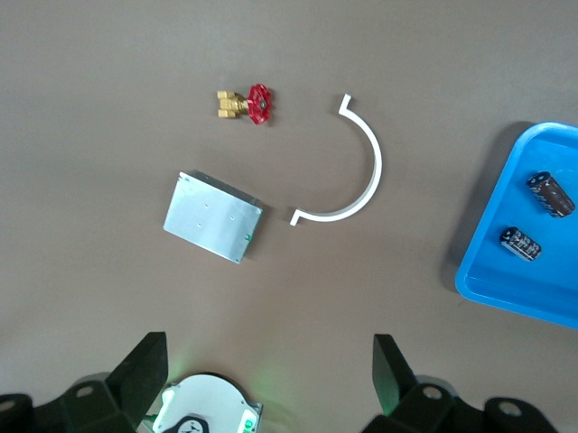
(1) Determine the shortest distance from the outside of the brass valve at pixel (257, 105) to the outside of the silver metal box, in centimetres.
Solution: 8.7 centimeters
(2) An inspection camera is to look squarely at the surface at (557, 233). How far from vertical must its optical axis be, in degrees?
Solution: 1 degree
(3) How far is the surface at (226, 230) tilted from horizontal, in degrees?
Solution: 1 degree
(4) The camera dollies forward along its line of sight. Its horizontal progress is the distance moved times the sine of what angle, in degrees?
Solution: 19 degrees
